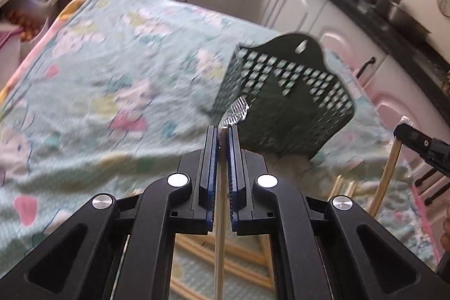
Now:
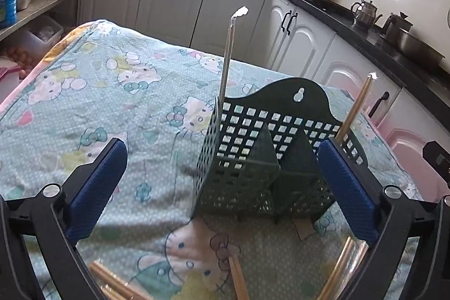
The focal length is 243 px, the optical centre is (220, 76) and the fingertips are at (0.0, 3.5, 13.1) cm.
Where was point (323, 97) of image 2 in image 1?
[319, 52]
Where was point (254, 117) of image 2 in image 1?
[264, 63]
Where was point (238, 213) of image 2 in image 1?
[250, 144]
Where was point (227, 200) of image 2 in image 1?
[242, 132]
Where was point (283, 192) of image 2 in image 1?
[287, 127]
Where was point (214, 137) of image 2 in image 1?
[232, 78]
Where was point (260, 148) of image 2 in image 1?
[268, 89]
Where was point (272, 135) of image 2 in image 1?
[277, 79]
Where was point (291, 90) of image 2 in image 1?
[294, 43]
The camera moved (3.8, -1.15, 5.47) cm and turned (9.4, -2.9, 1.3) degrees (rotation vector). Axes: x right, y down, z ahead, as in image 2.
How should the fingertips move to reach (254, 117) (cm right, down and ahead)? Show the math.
In image 1: (264, 63)
Lens distortion: small
With the camera's turn undone = (264, 63) rotated by (-9.4, 2.9, -1.3) degrees = (277, 102)
Parallax in x = 277 - 254 = 23 px
Pixels from centre = 277 - 220 = 57 px
Depth = (focal length × move right - pixels from centre × move ahead) / parallax = (243 × 3.8 - 57 × 5.47) / 23 = (923.4 - 311.79) / 23 = 611.61 / 23 = 26.6 cm
Right of the camera = (x - centre x) × depth / focal length = (254 - 220) × 26.6 / 243 = 3.7 cm
Down from the camera = (y - centre y) × depth / focal length = (117 - 76) × 26.6 / 243 = 4.5 cm
Offset = (right, down, depth) - fingertips = (3.7, 4.5, 26.6) - (0.0, 3.5, 13.1) = (3.7, 1.0, 13.5) cm
Would the fingertips close on that exact spot? no
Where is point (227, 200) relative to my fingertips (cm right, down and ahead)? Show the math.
In image 1: (242, 132)
Lens distortion: large, but it has little effect on this depth
With the camera's turn undone = (242, 132) rotated by (-9.4, 2.9, -1.3) degrees = (258, 176)
Parallax in x = 258 - 227 = 31 px
Pixels from centre = 258 - 220 = 38 px
Depth = (focal length × move right - pixels from centre × move ahead) / parallax = (243 × 3.8 - 38 × 5.47) / 31 = (923.4 - 207.86) / 31 = 715.54 / 31 = 23.1 cm
Right of the camera ≈ 0.7 cm
Down from the camera ≈ 13.0 cm
Offset = (right, down, depth) - fingertips = (0.7, 13.0, 23.1) - (0.0, 3.5, 13.1) = (0.7, 9.5, 10.0) cm
Would the fingertips close on that exact spot? no
